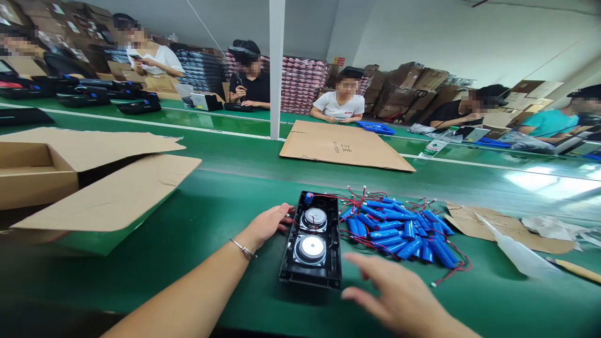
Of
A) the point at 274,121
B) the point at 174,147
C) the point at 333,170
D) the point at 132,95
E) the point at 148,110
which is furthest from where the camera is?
the point at 132,95

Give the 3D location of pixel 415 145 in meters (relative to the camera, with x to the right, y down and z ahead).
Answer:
(1.470, -0.404, 1.875)

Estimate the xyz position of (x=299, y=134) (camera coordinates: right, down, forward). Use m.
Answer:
(-0.005, -0.294, 0.930)

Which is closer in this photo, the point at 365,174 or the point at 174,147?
the point at 174,147

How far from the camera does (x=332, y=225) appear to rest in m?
0.338

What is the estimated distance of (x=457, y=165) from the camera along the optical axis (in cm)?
91.5

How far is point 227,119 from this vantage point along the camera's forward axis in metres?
1.372

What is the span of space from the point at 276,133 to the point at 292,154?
22.6 centimetres

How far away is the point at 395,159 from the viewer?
0.738 m

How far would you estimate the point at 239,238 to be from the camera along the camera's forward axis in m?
0.257

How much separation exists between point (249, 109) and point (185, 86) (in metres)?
0.487

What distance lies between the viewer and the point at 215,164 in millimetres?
534

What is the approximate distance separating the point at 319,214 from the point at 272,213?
11.3 centimetres

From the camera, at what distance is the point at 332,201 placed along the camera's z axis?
1.284 ft

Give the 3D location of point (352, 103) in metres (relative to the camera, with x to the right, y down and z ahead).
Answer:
(0.437, -0.728, 1.230)

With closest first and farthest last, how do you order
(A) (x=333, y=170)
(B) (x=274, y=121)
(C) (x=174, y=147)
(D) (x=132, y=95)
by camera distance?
(C) (x=174, y=147) → (A) (x=333, y=170) → (B) (x=274, y=121) → (D) (x=132, y=95)

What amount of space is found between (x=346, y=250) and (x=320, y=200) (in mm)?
150

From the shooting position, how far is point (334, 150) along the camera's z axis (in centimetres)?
75.0

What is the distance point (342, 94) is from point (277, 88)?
78.7 centimetres

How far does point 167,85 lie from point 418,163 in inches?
107.36

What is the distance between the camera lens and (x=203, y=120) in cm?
128.6
